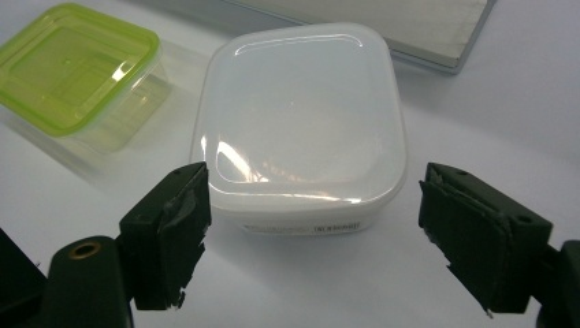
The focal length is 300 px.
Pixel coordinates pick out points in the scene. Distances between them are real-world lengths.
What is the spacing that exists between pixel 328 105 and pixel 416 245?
0.103 m

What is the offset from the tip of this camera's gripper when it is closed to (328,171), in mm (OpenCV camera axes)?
(10, -3, 32)

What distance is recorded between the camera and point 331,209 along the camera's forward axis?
0.138m

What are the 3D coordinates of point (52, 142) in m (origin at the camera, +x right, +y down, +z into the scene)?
(-0.217, -0.019, 0.270)

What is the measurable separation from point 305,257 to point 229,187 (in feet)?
0.250

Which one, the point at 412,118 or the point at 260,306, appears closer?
the point at 260,306

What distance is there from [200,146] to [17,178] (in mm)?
211

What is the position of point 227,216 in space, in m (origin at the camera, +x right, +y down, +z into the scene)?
(-0.030, 0.026, 0.147)

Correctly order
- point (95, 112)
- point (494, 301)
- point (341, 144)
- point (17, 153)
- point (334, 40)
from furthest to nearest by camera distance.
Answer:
point (17, 153), point (95, 112), point (334, 40), point (341, 144), point (494, 301)

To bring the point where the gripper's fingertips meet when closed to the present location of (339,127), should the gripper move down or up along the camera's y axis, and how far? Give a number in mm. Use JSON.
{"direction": "up", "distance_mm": 25}

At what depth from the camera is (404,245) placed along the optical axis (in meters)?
0.186

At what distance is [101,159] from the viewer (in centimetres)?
25.3

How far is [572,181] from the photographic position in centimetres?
18.8

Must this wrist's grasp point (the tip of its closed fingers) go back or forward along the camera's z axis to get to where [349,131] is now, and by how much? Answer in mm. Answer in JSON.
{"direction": "forward", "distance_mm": 40}

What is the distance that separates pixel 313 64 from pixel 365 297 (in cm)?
14.2

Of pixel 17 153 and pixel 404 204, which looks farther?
pixel 17 153

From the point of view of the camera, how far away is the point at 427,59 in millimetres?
239

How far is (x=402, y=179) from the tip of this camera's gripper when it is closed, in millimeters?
52

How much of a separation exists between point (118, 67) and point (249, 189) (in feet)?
0.539

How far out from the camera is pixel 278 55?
18.5 centimetres

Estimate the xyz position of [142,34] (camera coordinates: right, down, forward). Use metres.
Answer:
(-0.118, -0.103, 0.237)

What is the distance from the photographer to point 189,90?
10.83 inches

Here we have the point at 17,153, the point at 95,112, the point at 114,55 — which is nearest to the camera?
the point at 95,112

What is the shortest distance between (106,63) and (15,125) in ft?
0.447

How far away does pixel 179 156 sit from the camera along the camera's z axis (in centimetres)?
24.3

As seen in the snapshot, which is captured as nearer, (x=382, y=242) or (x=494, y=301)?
(x=494, y=301)

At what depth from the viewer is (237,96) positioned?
0.175m
